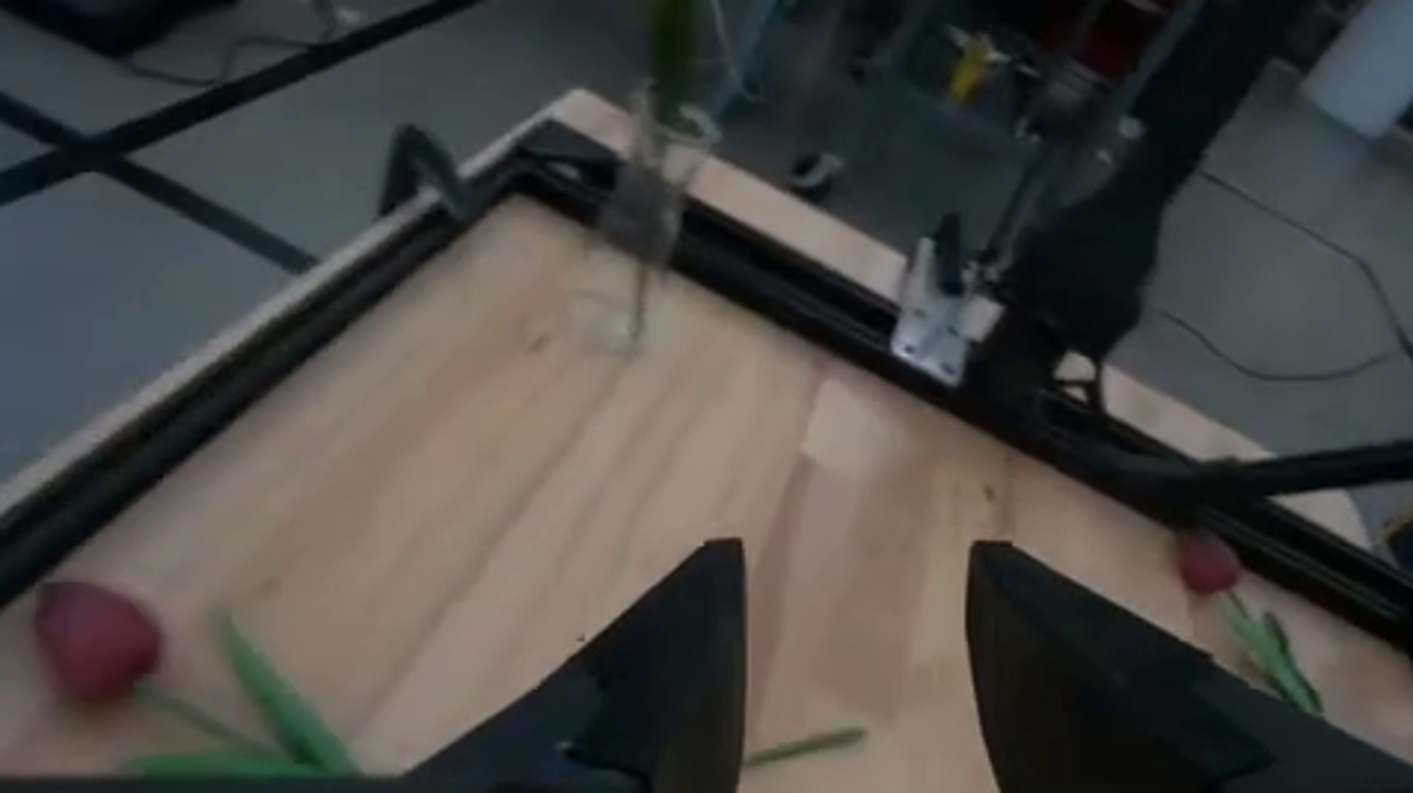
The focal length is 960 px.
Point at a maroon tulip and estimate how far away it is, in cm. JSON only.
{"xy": [99, 634], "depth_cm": 32.3}
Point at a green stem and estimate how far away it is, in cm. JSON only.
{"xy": [152, 696], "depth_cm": 33.8}
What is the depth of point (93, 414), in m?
1.38
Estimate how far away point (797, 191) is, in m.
2.69
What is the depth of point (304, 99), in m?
2.14
